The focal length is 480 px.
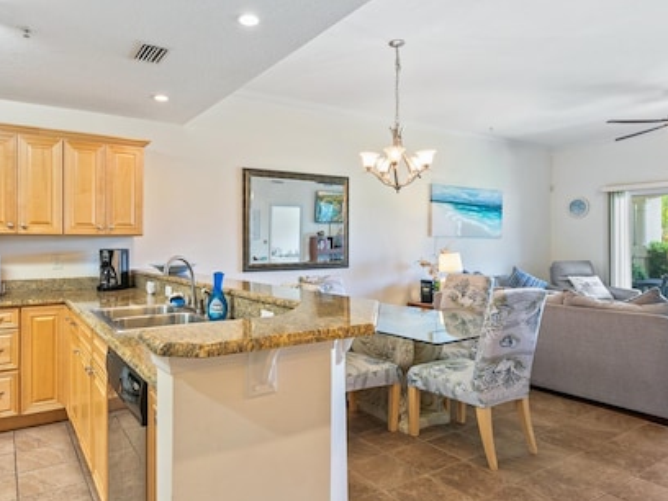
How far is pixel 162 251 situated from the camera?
4207 mm

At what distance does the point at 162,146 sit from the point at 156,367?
3.26 metres

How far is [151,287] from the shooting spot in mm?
3352

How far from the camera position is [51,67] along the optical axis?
2848 mm

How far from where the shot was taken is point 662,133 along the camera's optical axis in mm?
6842

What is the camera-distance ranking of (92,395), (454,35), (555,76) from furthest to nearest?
(555,76), (454,35), (92,395)

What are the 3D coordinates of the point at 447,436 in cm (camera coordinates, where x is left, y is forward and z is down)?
(-74, 328, 123)

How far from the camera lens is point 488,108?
552 cm

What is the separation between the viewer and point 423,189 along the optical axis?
6.22 m

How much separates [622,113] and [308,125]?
375 centimetres

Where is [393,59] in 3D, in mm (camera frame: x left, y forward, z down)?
(-473, 3924, -1549)

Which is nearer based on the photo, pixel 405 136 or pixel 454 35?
pixel 454 35

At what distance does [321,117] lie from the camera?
5258 millimetres

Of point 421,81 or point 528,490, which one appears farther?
point 421,81

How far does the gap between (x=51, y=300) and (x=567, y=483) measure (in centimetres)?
335

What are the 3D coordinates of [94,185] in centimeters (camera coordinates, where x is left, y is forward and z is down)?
(186, 359, -50)

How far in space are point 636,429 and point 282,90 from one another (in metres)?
3.96

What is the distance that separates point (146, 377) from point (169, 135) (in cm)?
329

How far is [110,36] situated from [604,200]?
23.8 ft

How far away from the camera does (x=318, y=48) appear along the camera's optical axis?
3.64 m

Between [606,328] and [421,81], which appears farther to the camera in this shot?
[421,81]

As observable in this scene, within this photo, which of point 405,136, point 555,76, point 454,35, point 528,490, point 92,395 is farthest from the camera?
point 405,136

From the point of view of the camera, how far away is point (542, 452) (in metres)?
3.06
